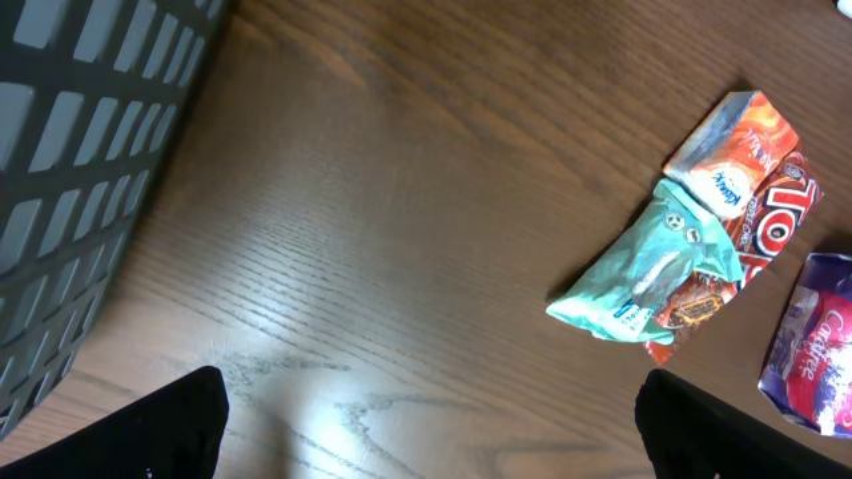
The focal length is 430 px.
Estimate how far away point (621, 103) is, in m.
0.295
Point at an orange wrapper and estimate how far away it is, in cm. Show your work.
Position in the image: (732, 152)
Edges: (697, 198), (772, 106)
Size in the image = sqrt((772 - 697)^2 + (198 - 106)^2) = 119 px
Actual size: about 7.3 cm
Depth = focal length * actual size / size in the image = 430 * 7.3 / 119 = 26.4 cm
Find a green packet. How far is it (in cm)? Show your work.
Position in the image: (675, 244)
Edges: (604, 338), (713, 215)
Size in the image = sqrt((713 - 604)^2 + (338 - 215)^2) = 164 px
Actual size: about 11.1 cm
Depth = focal length * actual size / size in the image = 430 * 11.1 / 164 = 29.1 cm
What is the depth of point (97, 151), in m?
0.172
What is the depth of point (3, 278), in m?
0.145
